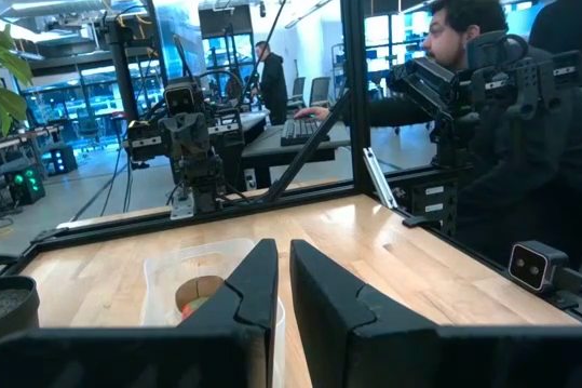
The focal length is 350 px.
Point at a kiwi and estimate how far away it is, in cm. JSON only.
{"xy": [195, 291], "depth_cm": 42.3}
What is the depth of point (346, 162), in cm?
113.4
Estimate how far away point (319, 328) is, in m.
0.076
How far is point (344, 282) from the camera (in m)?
0.076
